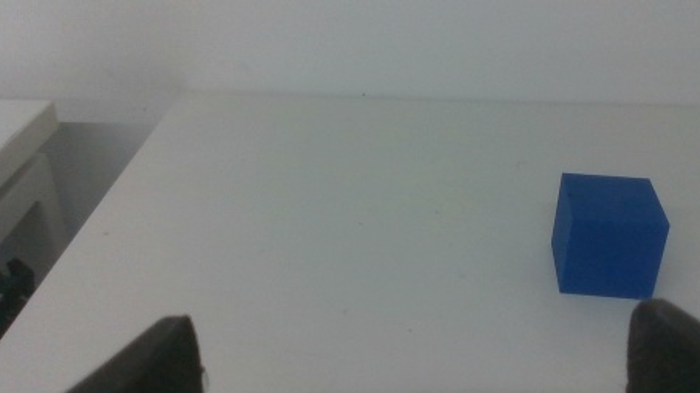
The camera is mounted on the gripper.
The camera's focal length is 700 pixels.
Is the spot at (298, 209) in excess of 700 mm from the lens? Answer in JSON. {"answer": false}
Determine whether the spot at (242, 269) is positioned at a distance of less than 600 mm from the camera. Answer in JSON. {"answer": true}
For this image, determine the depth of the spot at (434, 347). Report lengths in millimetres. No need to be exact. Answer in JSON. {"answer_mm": 357}
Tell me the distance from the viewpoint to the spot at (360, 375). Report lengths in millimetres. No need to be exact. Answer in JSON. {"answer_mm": 342}
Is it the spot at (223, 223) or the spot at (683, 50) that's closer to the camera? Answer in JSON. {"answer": "spot at (223, 223)"}
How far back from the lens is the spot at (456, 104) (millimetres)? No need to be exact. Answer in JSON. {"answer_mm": 619}
